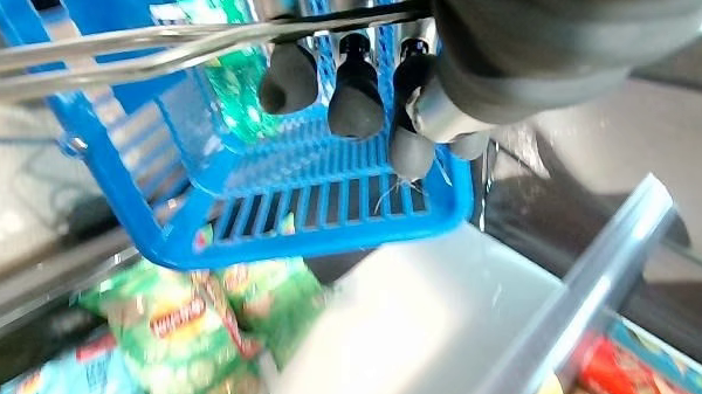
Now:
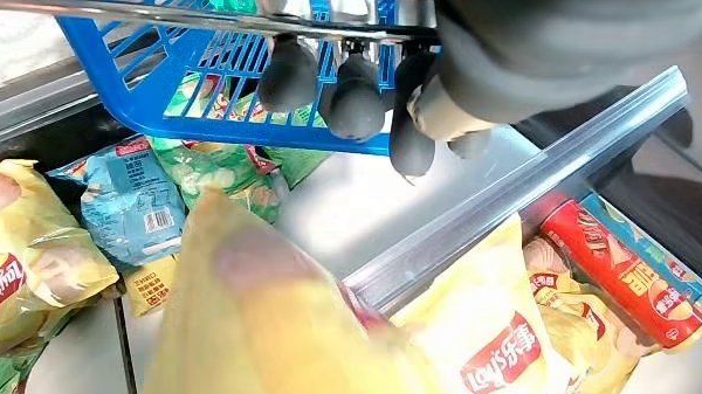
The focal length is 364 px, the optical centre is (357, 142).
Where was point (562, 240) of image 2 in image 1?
[605, 390]
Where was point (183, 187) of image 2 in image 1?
[152, 393]
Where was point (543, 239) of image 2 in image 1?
[585, 391]
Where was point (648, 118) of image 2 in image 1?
[651, 232]
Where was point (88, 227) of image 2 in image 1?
out of view
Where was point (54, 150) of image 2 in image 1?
[3, 364]
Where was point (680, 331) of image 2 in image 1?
out of view
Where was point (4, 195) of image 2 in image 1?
out of view
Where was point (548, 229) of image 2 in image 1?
[587, 378]
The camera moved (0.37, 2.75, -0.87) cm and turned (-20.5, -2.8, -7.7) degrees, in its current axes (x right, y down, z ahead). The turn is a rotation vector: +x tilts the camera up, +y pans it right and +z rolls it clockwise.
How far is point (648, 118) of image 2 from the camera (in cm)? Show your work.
Match in image 1: (651, 232)
Lens distortion: small
Corrected for the turn = (651, 232) rotated by (20.5, 2.8, 7.7) degrees = (662, 141)
Parallax in y = 141 - 118 = 23 px
Pixels from centre = 141 - 142 = -1 px
Depth = (focal length * move down - pixels from centre * move ahead) / parallax = (364 * 2.75 - (-1) * (-0.87)) / 23 = (1001 - 0.87) / 23 = 1000.13 / 23 = 43.5 cm
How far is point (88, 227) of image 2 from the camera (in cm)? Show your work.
Match in image 1: out of view, so can't triangulate
Estimated depth ~ 48.8 cm
